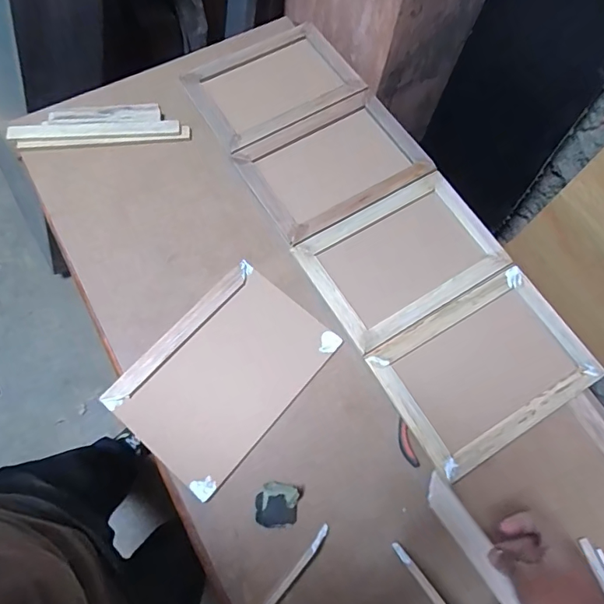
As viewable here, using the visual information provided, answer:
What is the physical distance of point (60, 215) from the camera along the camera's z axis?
742 mm

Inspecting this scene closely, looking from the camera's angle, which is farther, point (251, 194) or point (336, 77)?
point (336, 77)

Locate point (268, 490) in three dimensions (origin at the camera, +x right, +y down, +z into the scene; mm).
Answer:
(-44, 252, 599)

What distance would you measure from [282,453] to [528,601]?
13.07 inches

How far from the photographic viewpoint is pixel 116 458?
50.01 inches

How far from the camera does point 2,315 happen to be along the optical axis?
1.441m

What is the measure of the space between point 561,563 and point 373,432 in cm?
27.4

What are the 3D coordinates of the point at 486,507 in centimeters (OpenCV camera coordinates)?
(26.3, 29.4, 64.1)

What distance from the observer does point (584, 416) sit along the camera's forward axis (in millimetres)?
652

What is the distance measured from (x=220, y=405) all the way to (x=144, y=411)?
0.107 metres

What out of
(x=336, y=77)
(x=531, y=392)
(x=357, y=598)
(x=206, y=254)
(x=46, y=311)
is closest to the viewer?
(x=357, y=598)

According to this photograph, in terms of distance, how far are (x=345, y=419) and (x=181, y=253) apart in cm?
36.8

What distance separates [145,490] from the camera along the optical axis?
4.208 feet

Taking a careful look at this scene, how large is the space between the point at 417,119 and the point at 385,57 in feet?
0.711

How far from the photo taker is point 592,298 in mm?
893

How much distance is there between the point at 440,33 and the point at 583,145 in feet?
1.119

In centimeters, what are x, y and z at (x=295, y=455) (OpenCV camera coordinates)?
(-0.9, 21.7, 63.3)

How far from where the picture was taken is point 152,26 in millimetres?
964

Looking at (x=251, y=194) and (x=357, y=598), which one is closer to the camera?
(x=357, y=598)

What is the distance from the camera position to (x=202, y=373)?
66.6 centimetres

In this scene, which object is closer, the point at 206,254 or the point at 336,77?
the point at 206,254

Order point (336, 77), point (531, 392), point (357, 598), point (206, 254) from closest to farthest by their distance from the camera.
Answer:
point (357, 598), point (531, 392), point (206, 254), point (336, 77)

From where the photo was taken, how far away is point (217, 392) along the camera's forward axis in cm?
66.1
